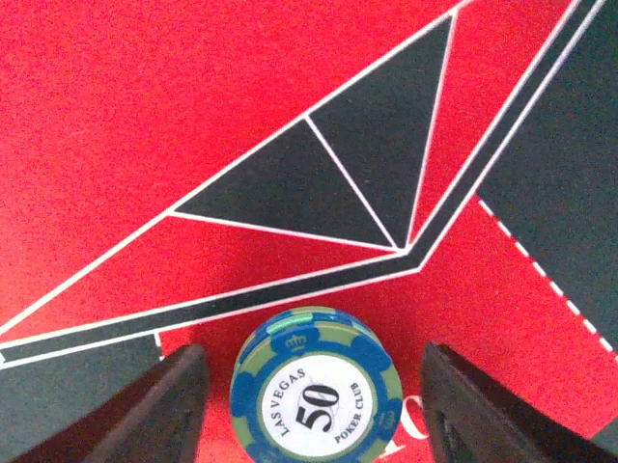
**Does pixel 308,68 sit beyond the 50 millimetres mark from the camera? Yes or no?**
Yes.

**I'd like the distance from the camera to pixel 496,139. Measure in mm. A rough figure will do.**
The depth is 93 millimetres.

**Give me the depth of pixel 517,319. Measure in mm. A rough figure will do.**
About 101 millimetres.

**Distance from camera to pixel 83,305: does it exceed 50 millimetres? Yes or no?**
Yes.

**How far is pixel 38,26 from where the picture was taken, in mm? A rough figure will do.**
Around 82 millimetres.

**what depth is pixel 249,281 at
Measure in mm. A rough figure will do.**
That's 94 millimetres.

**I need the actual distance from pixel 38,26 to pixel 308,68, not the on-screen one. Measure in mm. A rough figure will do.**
About 60 millimetres apart.

